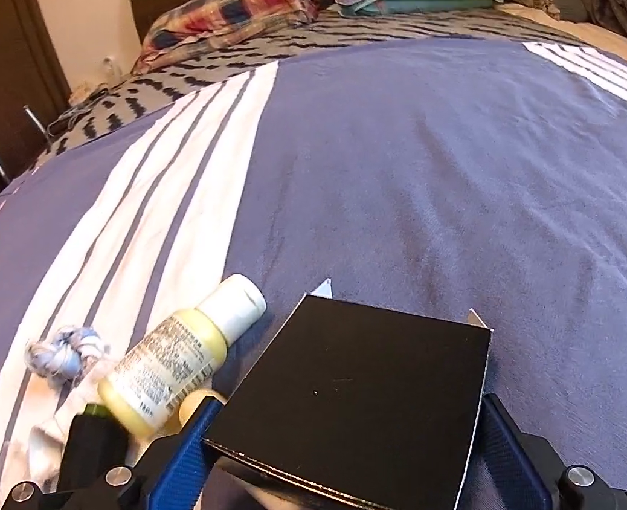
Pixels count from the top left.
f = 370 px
How far do you reckon pixel x=306, y=72 is from pixel x=63, y=372 (inches)?
=> 19.5 in.
Of the two, pixel x=306, y=72 and pixel x=460, y=127, which is closest to the camera?
=> Pixel x=460, y=127.
Tell me the distance from the camera to pixel x=551, y=316. Report lengths in inches.
=> 5.1 in.
For pixel x=76, y=317 and pixel x=61, y=89, which is farther from the camera?
=> Pixel x=61, y=89.
What's the range from the camera to pixel x=569, y=162 (inches)?
=> 8.8 in.
From the camera, how far is pixel x=63, y=372 (inches)?
=> 6.2 in.
What's the 3D distance pixel x=551, y=316 to pixel x=569, y=162 (inches)?
=> 6.4 in.
Can you estimate how far pixel x=76, y=317 is from pixel x=61, y=89 (inches)?
=> 80.4 in.
